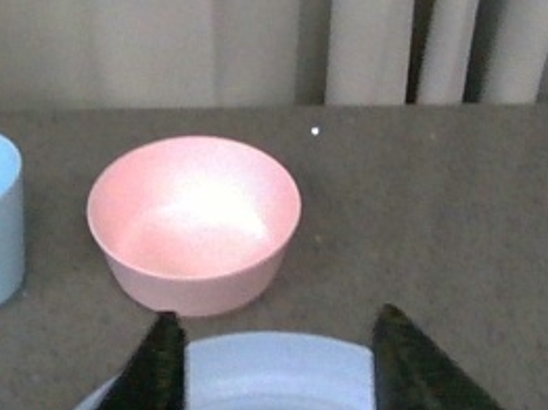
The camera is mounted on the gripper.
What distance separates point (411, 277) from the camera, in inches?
19.5 inches
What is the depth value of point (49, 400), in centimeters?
41.9 centimeters
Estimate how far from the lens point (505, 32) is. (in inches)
23.7 inches
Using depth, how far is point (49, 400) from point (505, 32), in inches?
15.8 inches
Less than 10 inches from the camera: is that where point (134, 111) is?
Nope
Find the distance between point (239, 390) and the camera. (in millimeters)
412 millimeters
